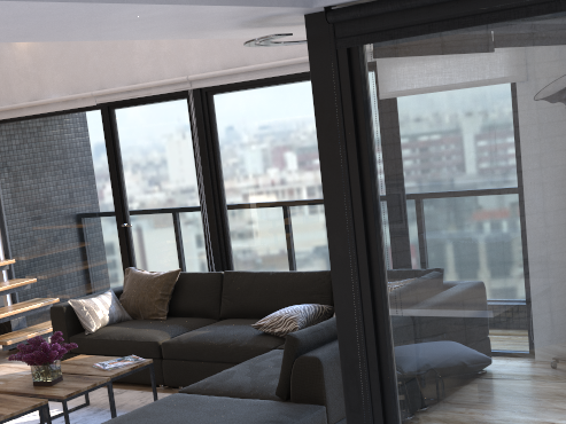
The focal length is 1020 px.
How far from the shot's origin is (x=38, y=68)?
29.2 feet

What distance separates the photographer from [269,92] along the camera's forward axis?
7.68m

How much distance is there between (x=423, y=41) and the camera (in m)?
2.97

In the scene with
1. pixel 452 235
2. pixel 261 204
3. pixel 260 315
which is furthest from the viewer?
pixel 261 204

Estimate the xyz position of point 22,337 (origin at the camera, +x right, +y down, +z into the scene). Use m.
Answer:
(-2.21, 1.06, 8.48)

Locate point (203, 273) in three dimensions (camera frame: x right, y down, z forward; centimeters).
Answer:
(-59, 46, 760)

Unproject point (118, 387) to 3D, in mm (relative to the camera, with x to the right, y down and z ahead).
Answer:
(-1169, 1253, 7129)

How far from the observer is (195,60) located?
792 centimetres

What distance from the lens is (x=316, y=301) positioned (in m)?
6.95

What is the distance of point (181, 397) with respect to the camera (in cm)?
532

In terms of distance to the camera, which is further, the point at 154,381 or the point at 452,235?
the point at 154,381

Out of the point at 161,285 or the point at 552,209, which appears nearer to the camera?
the point at 552,209

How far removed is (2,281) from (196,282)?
287 cm

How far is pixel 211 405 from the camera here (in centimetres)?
507

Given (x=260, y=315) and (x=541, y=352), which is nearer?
(x=541, y=352)

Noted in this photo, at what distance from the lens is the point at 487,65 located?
2873 mm

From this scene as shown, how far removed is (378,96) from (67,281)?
6.60m

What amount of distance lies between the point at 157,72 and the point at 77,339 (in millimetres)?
2245

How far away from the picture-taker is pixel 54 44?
875 cm

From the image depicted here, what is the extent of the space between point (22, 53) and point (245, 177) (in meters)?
2.54

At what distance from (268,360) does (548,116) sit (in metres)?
3.35

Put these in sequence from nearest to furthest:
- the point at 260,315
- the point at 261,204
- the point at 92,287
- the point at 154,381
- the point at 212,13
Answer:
1. the point at 212,13
2. the point at 154,381
3. the point at 260,315
4. the point at 261,204
5. the point at 92,287

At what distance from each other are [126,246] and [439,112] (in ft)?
19.7
